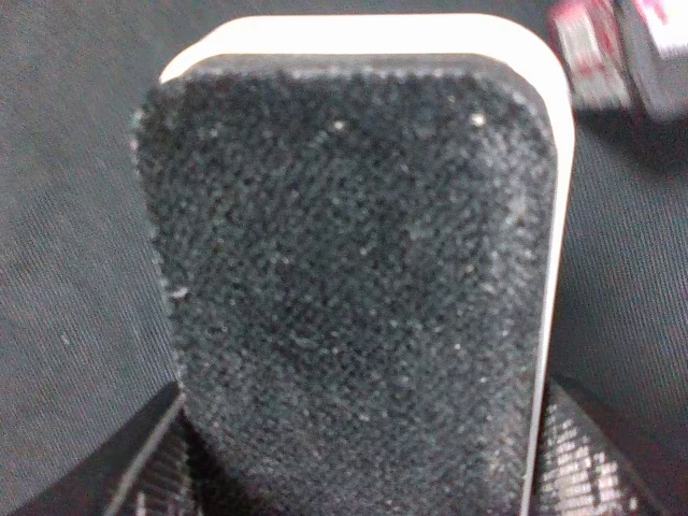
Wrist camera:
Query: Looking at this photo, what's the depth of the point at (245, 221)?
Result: 0.082 m
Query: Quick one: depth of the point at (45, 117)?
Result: 0.275 m
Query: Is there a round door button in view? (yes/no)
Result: no
